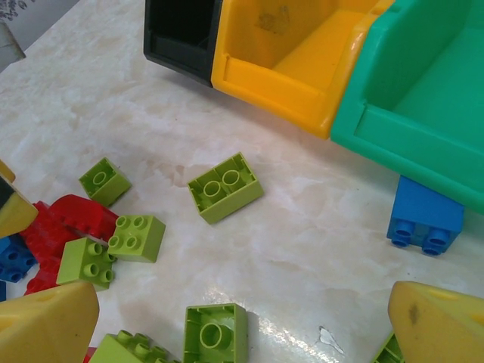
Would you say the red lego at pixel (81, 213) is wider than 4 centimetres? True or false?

false

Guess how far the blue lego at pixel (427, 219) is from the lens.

15.1 centimetres

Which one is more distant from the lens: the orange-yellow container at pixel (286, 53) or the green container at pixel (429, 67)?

the orange-yellow container

